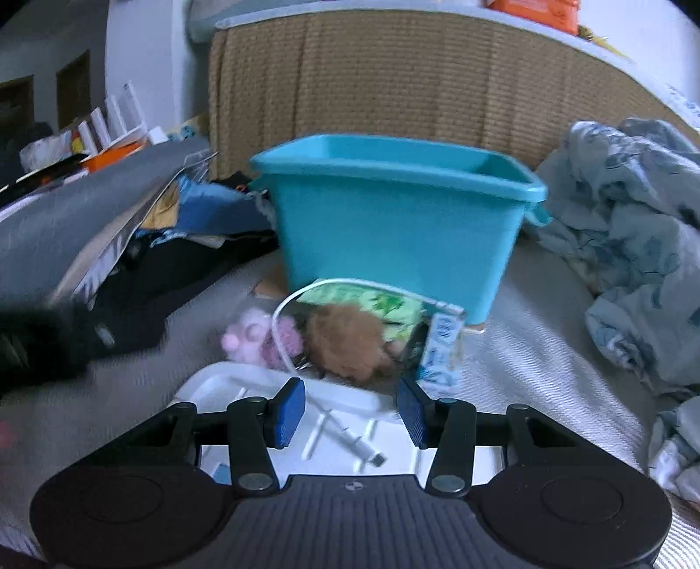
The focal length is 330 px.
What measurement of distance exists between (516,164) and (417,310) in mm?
188

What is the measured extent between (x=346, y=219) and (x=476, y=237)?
110 millimetres

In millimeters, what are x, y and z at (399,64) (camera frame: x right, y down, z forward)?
(83, -422, 438)

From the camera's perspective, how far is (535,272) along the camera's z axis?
1.300ft

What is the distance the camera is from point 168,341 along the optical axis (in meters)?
0.288

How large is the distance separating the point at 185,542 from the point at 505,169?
1.259 ft

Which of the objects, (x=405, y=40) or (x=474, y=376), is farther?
(x=405, y=40)

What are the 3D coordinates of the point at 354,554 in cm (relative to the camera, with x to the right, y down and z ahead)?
(0.1, 3.7, 3.9)

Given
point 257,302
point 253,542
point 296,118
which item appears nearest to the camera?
point 253,542

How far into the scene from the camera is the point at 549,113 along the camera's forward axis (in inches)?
16.75

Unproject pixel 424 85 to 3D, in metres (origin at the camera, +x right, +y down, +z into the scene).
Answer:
(0.126, -0.385, 0.451)

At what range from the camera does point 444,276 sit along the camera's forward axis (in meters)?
0.284

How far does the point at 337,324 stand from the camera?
243mm

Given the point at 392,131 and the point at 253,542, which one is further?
the point at 392,131

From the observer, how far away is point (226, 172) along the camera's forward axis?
58.2 centimetres

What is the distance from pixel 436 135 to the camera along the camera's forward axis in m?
0.491

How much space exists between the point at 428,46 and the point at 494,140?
206 mm

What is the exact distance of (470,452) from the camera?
66mm

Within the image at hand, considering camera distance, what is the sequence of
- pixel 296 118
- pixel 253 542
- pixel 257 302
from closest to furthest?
pixel 253 542
pixel 257 302
pixel 296 118

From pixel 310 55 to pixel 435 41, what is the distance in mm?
221

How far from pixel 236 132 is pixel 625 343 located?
695 mm

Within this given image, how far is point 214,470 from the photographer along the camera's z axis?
17.2cm
